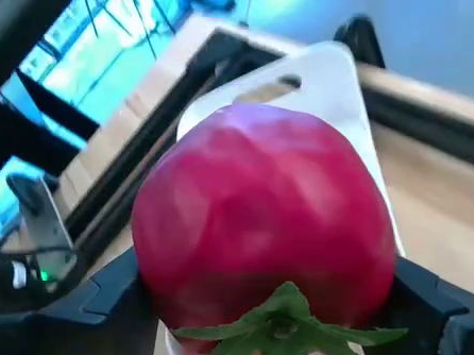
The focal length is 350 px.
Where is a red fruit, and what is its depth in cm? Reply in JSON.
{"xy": [261, 213], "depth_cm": 6.6}
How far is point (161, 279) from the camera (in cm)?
7.4
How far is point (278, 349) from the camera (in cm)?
7.3
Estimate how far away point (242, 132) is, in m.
0.076
